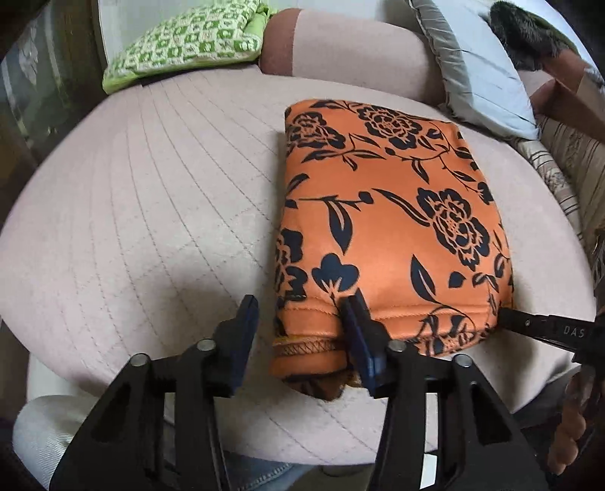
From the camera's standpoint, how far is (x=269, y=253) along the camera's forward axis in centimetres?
19.8

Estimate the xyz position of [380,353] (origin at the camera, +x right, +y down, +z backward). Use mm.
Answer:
(29, 38, -75)

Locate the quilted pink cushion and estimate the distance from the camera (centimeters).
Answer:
(151,211), 21.9 centimeters

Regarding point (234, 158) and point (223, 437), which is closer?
point (223, 437)

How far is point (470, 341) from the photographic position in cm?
13.6

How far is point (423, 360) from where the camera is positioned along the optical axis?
0.072 m

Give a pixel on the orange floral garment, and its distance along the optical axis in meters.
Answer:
[389, 211], 0.151 meters

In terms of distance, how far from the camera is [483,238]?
0.510 feet

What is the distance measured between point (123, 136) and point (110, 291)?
343 mm

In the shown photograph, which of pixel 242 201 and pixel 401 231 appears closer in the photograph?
pixel 401 231

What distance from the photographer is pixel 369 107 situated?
22.6 centimetres

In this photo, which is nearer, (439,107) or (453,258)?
(453,258)

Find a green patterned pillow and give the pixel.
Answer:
(190, 38)

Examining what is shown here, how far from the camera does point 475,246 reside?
152mm

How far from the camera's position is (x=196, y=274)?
183 millimetres

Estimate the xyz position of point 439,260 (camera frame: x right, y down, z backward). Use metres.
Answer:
(0.096, 0.008, -0.141)

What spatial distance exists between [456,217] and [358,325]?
0.140 metres

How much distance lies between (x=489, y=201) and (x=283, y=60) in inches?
24.37

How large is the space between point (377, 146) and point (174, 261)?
21.4cm

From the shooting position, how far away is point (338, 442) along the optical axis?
0.124 meters
